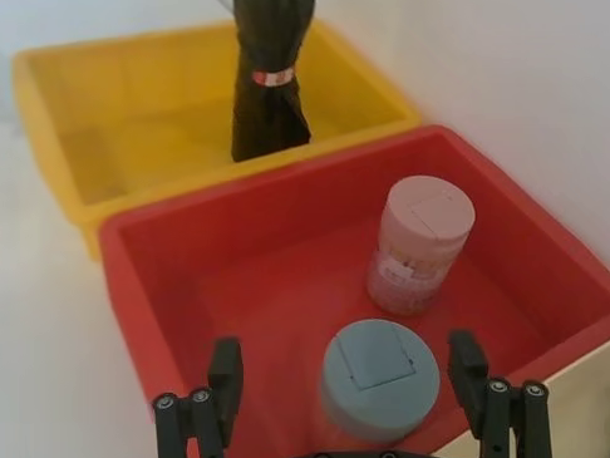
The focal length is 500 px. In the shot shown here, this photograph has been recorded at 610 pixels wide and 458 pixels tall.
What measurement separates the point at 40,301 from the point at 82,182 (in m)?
0.101

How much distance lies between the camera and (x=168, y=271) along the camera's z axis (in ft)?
0.973

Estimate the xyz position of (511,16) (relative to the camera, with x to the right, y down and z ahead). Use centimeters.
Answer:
(12.2, -12.5, 28.7)

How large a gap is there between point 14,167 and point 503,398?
365 millimetres

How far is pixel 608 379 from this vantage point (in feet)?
0.878

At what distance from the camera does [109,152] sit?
0.387m

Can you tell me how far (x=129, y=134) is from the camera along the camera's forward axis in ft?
1.317

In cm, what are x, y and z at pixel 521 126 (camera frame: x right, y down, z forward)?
(13.6, -6.5, 30.6)

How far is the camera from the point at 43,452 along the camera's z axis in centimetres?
24.8

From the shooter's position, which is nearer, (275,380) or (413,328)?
(275,380)

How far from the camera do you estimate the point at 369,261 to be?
1.106 ft

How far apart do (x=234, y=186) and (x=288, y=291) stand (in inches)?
3.10

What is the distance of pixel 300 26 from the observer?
0.296 meters

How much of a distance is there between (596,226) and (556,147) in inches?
2.07

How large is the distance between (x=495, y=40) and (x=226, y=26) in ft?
0.690

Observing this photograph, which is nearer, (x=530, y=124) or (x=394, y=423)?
(x=394, y=423)

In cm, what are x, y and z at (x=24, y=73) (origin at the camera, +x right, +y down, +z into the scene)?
(-18.4, -10.2, 33.2)

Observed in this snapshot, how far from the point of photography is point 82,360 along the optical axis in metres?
0.278

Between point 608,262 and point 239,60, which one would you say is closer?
point 608,262

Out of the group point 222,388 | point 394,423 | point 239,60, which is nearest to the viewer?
point 222,388

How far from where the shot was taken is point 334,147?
313 mm

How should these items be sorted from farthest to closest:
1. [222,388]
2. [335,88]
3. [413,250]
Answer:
1. [335,88]
2. [413,250]
3. [222,388]

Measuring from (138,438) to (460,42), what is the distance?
0.307 meters
